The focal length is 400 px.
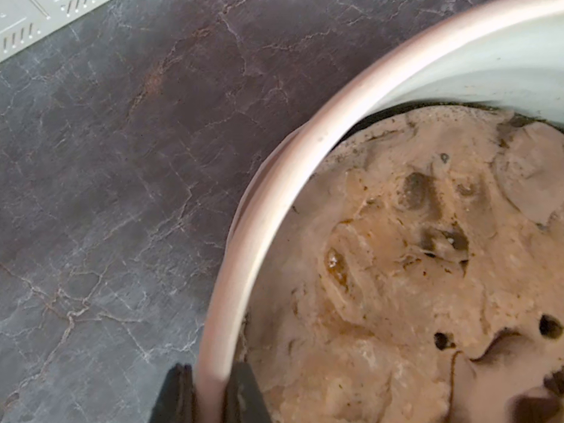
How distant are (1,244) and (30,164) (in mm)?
52

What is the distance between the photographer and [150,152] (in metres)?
0.25

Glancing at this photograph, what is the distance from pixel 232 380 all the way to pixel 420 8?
265 mm

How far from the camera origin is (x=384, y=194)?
0.14 m

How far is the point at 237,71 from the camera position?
259mm

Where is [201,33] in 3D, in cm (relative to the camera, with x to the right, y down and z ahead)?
(-5.4, -11.3, 25.6)

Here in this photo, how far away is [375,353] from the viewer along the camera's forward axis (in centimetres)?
13.3

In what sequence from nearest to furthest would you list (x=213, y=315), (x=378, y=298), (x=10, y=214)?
(x=213, y=315) < (x=378, y=298) < (x=10, y=214)

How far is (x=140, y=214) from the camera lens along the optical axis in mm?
251

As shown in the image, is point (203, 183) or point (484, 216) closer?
point (484, 216)

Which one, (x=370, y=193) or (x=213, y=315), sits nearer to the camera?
(x=213, y=315)

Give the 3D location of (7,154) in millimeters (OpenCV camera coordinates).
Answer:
(-184, -35, 240)

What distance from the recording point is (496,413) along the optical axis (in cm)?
14.2

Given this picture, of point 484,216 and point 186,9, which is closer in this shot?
point 484,216

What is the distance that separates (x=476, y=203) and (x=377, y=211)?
0.105ft

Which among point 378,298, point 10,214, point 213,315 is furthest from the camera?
point 10,214

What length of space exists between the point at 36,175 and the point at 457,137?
9.46 inches

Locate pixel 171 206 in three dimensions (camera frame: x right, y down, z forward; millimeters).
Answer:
(-72, -3, 254)

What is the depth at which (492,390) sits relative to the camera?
14.2cm

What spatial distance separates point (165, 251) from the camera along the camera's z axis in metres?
0.25

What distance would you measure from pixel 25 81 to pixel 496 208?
27.2 centimetres

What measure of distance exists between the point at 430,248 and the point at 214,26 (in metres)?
0.20

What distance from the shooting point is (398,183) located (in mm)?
140
